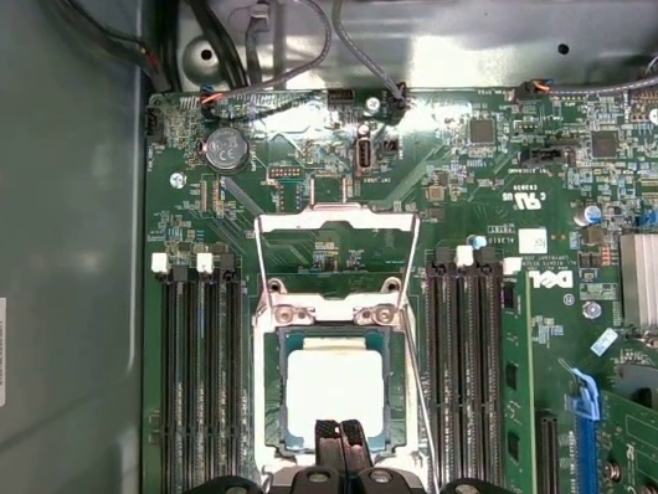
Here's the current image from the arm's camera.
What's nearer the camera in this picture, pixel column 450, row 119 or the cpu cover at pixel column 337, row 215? cpu cover at pixel column 337, row 215
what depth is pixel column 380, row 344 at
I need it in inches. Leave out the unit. 8.9
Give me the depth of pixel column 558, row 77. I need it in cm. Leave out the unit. 25.3
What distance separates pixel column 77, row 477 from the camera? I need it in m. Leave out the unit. 0.175
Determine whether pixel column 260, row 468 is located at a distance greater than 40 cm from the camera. no
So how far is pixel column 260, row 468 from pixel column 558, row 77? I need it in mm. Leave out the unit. 241
